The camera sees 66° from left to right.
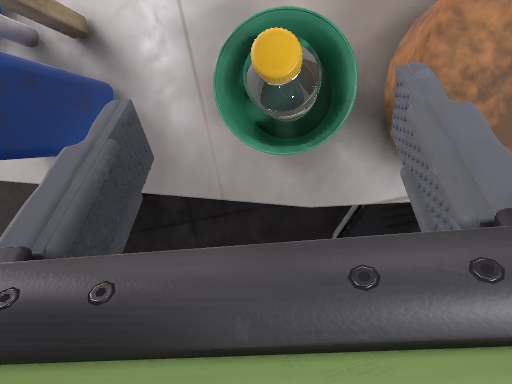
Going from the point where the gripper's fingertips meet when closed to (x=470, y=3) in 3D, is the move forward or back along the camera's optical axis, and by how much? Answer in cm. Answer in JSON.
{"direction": "forward", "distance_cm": 12.7}

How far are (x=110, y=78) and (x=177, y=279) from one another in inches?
18.35

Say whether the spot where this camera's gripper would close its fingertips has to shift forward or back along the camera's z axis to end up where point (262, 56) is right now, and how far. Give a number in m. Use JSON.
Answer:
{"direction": "forward", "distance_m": 0.090}

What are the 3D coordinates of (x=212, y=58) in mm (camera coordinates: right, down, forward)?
(-50, -155, 460)

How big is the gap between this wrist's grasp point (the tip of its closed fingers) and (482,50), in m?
0.217

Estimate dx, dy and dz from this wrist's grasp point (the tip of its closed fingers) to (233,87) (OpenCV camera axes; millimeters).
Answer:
(-26, -80, 263)

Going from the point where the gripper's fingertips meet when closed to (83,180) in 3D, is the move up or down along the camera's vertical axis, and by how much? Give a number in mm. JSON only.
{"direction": "down", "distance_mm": 26}

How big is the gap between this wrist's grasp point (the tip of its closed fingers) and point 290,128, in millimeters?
314

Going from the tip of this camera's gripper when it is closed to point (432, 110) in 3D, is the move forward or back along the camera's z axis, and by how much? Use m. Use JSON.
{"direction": "back", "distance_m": 0.040}

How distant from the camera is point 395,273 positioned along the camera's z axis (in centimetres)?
6.1

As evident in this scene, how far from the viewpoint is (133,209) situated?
0.136m

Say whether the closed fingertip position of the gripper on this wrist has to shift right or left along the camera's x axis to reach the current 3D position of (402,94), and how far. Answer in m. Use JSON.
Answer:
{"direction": "right", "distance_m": 0.044}

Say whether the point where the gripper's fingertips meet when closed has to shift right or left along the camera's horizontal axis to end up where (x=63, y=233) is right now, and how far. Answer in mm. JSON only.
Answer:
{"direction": "left", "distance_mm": 50}

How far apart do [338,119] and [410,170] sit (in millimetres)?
247

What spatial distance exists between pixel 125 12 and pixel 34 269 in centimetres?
46.4

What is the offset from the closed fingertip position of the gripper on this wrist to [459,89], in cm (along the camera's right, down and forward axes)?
(14.4, -4.5, 13.6)

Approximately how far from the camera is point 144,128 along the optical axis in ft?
1.576

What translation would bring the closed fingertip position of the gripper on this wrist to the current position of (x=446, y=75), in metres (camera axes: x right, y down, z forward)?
(0.134, -0.055, 0.135)

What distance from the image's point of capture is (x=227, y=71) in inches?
15.18

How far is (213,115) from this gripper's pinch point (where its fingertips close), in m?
0.328
